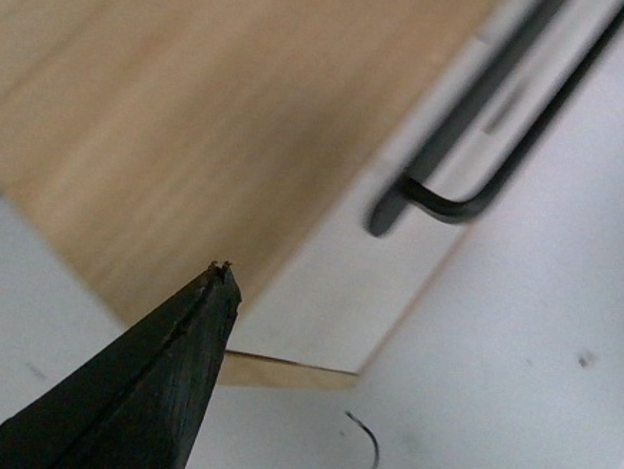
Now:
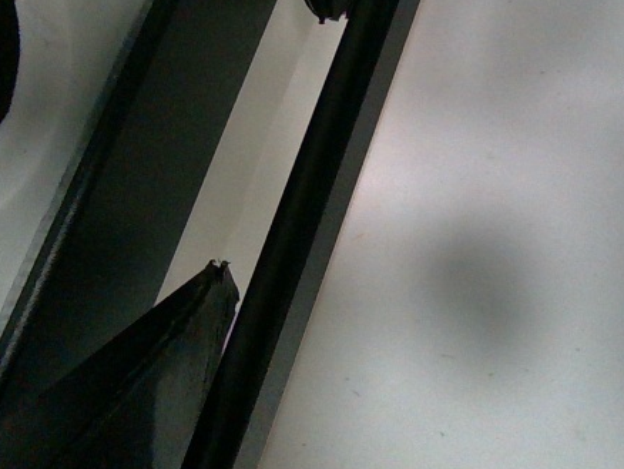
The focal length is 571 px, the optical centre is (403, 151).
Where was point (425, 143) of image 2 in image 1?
[582, 136]
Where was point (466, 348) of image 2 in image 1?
[573, 258]
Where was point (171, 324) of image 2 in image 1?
on the gripper
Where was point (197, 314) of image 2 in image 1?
on the gripper
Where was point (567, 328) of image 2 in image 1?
out of view
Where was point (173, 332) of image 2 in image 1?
on the gripper
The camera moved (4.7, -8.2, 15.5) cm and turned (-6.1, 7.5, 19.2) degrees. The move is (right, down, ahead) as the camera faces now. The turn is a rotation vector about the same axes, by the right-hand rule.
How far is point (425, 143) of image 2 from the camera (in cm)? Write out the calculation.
Match in image 1: (582, 136)
Lens distortion: small
Without the rotation = (582, 136) rotated by (6.1, -7.5, -19.2) degrees = (481, 32)
Parallax in y = 32 − 143 = -111 px
Pixels from centre = 32 − 151 = -119 px
Depth = (focal length × move down − pixels from centre × move ahead) / parallax = (571 × (-8.2) − (-119) × 15.5) / (-111) = (-4682.2 − (-1844.5)) / (-111) = -2837.7 / (-111) = 25.6 cm
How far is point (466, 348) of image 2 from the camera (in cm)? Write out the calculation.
Match in image 1: (573, 258)
Lens distortion: small
Without the rotation = (573, 258) rotated by (6.1, -7.5, -19.2) degrees = (509, 148)
Parallax in y = 148 − 348 = -200 px
Pixels from centre = 148 − 151 = -3 px
Depth = (focal length × move down − pixels from centre × move ahead) / parallax = (571 × (-8.2) − (-3) × 15.5) / (-200) = (-4682.2 − (-46.5)) / (-200) = -4635.7 / (-200) = 23.2 cm
